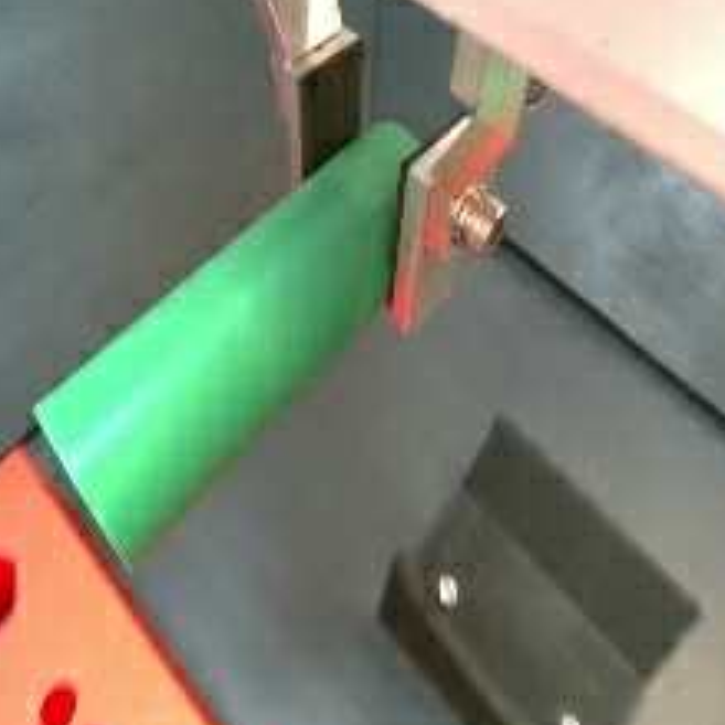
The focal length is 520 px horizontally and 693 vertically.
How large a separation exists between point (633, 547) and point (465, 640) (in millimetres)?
94

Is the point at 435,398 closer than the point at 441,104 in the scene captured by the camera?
Yes

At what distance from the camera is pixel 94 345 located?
1.071 feet

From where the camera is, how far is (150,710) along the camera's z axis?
0.213 meters

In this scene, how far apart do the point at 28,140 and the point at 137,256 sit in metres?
0.080

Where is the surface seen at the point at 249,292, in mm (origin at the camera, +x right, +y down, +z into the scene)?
(-27, -13, 124)

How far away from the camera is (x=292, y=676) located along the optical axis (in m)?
0.269

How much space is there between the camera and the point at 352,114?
158 millimetres

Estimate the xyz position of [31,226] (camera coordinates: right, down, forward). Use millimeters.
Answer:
(-200, -62, 300)

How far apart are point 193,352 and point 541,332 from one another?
0.308 meters

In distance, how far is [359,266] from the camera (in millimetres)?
141

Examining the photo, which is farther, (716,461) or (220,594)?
(716,461)

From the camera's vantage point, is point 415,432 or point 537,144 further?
point 537,144

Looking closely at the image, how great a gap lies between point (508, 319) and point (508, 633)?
167mm

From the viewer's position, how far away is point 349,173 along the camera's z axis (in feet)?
0.471

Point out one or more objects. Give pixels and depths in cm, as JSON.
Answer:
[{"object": "green round peg", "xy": [220, 359], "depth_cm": 11.8}, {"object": "board", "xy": [4, 640], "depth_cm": 21.9}, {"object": "fixture", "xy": [551, 590], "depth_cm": 29.1}]

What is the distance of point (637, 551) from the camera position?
0.273m

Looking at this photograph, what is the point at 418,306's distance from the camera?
0.147 meters
